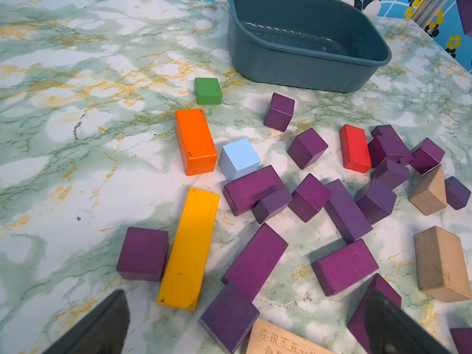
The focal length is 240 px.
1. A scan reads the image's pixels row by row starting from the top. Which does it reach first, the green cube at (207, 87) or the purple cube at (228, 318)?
the green cube
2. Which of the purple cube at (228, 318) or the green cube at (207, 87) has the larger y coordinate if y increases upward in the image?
the green cube
